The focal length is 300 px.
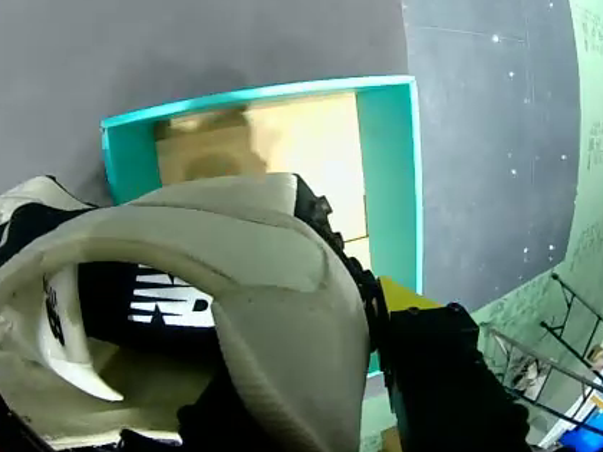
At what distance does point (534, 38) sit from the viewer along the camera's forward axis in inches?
15.78

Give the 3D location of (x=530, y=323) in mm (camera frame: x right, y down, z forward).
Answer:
(1901, 969, 2008)

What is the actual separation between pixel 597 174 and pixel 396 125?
2663mm

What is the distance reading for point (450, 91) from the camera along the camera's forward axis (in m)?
0.416

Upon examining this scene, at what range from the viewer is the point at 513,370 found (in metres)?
2.234

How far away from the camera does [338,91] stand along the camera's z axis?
27.7 cm

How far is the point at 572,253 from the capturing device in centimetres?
182.0

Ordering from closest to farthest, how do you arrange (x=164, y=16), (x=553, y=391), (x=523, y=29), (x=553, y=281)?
1. (x=164, y=16)
2. (x=523, y=29)
3. (x=553, y=281)
4. (x=553, y=391)

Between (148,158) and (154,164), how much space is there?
0.019m

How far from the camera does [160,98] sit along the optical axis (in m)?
0.340

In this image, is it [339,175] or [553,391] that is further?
[553,391]

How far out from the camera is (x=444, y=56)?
15.15 inches

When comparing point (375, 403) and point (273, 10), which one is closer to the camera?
point (273, 10)

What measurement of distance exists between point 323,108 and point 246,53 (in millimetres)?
126

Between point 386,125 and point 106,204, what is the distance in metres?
0.392

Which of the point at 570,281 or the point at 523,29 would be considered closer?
the point at 523,29

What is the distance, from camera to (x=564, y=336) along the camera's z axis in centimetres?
232.3

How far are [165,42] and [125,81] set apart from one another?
74mm

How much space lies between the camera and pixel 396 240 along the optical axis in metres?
0.360

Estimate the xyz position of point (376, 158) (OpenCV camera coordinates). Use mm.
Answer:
(93, -83, 361)

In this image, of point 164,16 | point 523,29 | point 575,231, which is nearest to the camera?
point 164,16

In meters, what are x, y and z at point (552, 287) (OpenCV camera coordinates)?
(2.057, 0.650, 1.912)

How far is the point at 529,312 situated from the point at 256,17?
268.9cm
